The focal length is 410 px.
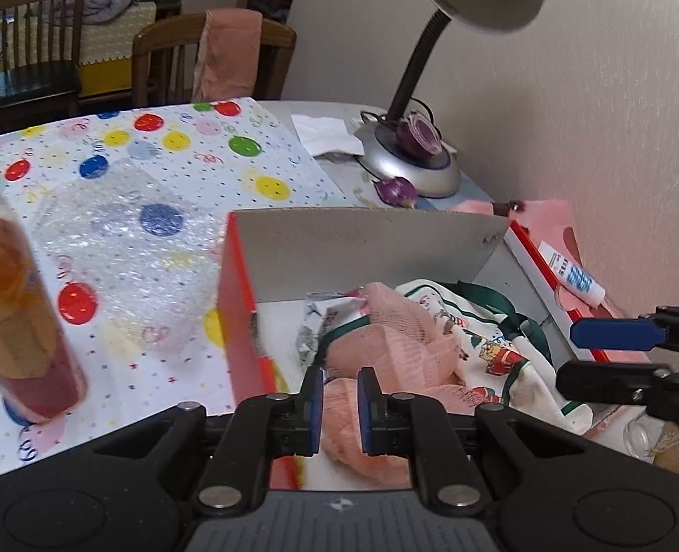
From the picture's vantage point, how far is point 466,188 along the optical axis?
23.74 inches

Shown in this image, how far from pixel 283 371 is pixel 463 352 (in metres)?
0.14

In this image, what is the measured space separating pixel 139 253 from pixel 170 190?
0.318 feet

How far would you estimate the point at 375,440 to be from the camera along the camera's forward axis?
0.09 meters

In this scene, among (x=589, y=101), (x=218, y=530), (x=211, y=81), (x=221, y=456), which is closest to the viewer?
(x=218, y=530)

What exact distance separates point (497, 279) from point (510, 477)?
356 mm

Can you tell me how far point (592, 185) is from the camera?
0.52 meters

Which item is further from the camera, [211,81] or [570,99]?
[211,81]

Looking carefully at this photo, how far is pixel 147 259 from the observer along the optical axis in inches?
13.44

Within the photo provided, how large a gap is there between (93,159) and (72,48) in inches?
52.38

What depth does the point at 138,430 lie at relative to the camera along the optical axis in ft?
0.25

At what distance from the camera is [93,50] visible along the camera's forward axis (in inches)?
50.27

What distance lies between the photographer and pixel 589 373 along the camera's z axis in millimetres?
150

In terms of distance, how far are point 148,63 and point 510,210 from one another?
2.669 feet

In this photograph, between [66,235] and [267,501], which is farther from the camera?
[66,235]

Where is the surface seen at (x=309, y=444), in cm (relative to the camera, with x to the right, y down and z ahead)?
(-0.7, 4.0, 9.2)

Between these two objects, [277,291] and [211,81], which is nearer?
[277,291]

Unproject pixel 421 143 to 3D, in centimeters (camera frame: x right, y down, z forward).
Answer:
(10.7, -17.4, 50.9)

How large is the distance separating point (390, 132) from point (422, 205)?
122 mm

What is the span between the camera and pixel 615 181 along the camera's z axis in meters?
0.48

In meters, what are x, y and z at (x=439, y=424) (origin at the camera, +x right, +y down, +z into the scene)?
(0.022, 0.032, 0.082)

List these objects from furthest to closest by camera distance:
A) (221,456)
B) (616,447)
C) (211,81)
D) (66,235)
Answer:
(211,81), (616,447), (66,235), (221,456)

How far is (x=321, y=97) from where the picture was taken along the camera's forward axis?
94.7 cm
